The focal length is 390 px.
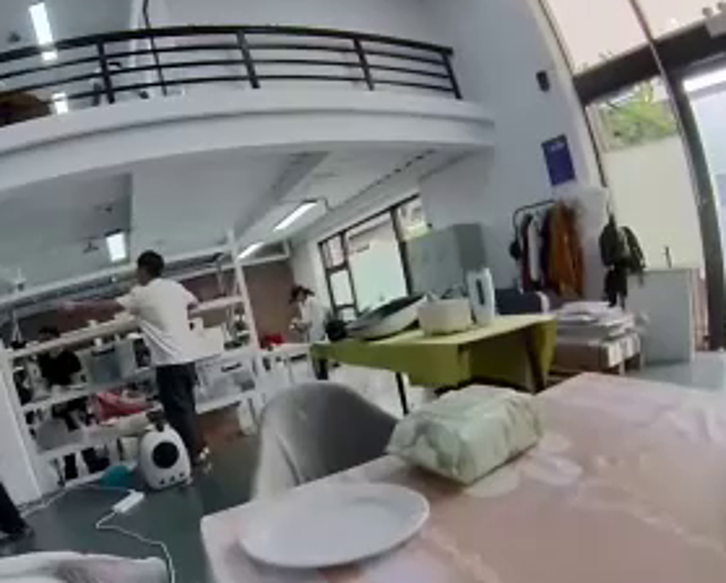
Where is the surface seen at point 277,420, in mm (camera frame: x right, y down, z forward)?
(-179, 279, 815)

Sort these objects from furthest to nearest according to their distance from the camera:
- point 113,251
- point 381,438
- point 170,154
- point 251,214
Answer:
point 251,214, point 113,251, point 170,154, point 381,438

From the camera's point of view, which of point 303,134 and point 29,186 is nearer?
point 29,186

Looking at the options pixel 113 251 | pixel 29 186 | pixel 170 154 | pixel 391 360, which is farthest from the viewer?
pixel 113 251

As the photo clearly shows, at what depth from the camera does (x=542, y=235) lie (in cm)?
407.2

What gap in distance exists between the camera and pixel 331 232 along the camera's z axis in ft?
18.738

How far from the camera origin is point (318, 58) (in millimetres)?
3915

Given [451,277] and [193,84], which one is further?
[451,277]

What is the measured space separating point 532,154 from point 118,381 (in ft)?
14.939

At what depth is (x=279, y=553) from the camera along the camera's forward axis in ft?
0.902

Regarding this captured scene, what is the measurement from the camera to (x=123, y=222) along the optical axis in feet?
12.861

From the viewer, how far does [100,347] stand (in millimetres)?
2323

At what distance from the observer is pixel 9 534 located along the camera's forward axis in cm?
137.0

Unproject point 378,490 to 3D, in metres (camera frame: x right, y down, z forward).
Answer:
(0.024, 0.193, 0.365)

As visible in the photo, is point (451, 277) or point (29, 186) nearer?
point (29, 186)

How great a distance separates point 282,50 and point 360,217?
8.600ft

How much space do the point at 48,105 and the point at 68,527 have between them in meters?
3.230

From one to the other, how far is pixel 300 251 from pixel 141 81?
3.019 metres

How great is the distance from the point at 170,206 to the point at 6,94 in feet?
6.477

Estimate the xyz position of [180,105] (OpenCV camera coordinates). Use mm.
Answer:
(-1264, -1476, 2750)

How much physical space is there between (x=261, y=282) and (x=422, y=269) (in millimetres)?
2130

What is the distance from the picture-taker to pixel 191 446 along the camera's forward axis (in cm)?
236.3

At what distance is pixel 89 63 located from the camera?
268.5 centimetres
